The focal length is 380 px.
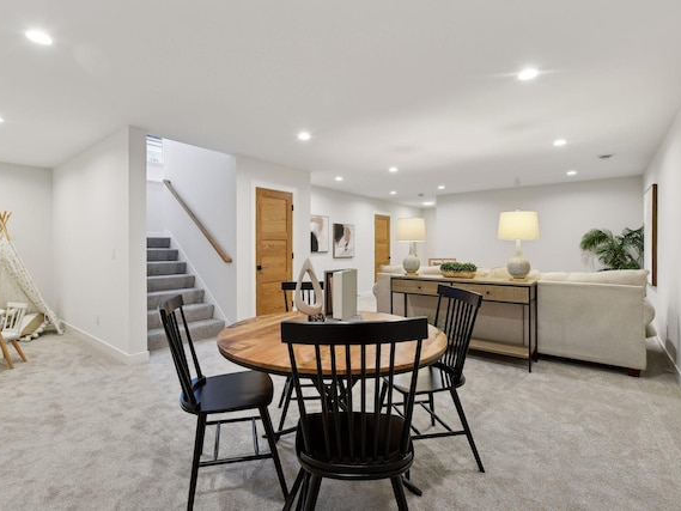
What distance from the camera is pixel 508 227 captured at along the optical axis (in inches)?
150

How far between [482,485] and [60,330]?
18.2 ft

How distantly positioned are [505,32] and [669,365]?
3.42m

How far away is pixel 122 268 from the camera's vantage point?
380 cm

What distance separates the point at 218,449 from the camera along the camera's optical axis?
84.0 inches

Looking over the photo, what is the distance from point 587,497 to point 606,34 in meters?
2.48

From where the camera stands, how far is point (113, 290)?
3993 millimetres

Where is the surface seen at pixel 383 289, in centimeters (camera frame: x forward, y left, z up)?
(477, -53, -42)

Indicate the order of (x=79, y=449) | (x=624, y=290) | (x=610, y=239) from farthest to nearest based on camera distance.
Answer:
(x=610, y=239) → (x=624, y=290) → (x=79, y=449)

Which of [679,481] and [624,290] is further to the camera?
[624,290]

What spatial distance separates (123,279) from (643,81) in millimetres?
4778

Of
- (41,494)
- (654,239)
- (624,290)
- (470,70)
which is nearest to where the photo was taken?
(41,494)

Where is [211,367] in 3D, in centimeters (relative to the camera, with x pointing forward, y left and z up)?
(363, 124, -107)

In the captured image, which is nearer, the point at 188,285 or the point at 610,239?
the point at 188,285

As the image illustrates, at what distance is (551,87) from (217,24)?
8.18 feet

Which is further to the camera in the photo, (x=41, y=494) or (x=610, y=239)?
(x=610, y=239)

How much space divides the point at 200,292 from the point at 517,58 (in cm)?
456

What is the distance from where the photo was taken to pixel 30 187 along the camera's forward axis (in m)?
5.46

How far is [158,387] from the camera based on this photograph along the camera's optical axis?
316cm

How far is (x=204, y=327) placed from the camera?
187 inches

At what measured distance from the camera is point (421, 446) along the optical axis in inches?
87.1

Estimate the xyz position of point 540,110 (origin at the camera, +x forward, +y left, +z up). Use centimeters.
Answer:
(351, -181, 131)

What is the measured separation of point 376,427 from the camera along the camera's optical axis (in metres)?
1.26
